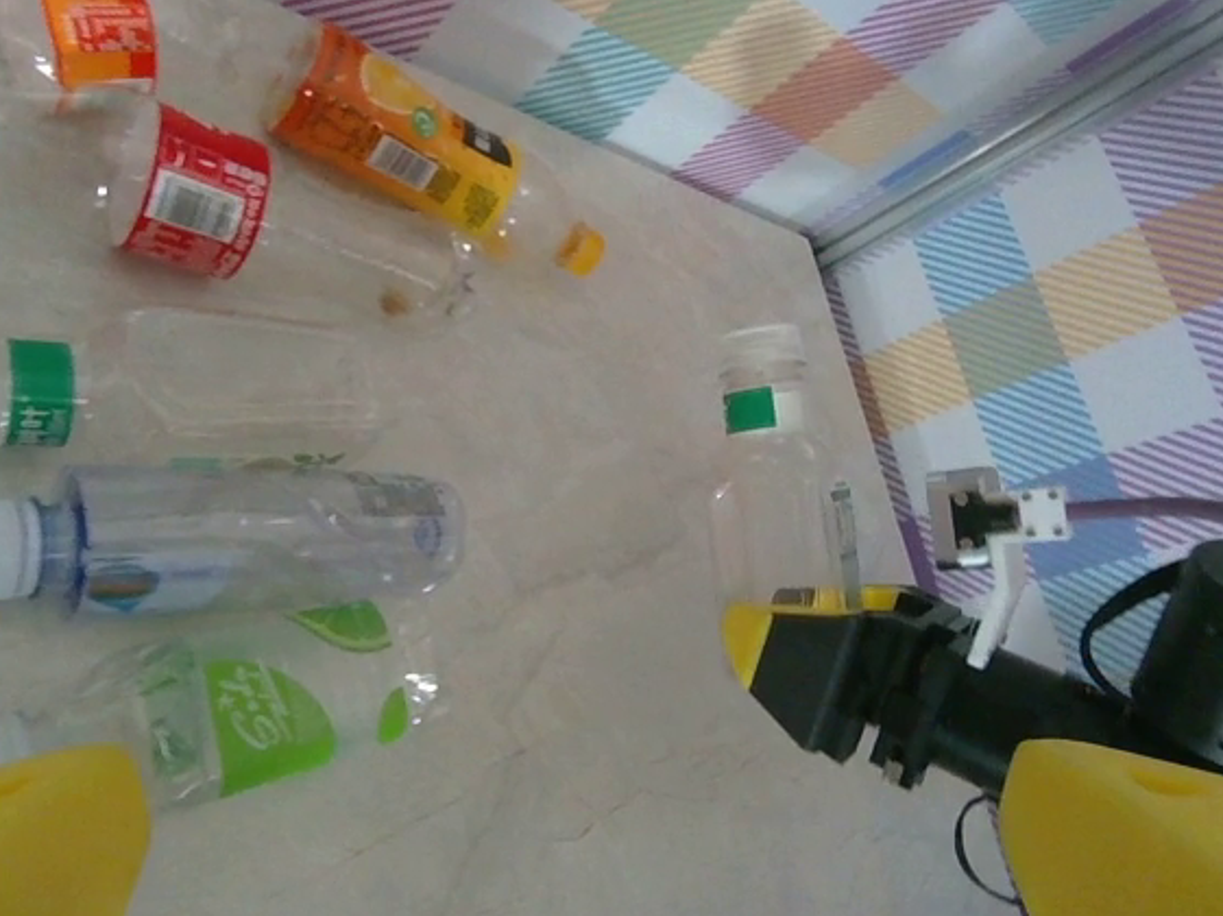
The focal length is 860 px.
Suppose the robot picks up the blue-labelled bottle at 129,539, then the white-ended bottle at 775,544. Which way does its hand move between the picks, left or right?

Right

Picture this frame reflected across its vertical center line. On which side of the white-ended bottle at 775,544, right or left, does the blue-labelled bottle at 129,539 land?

Right

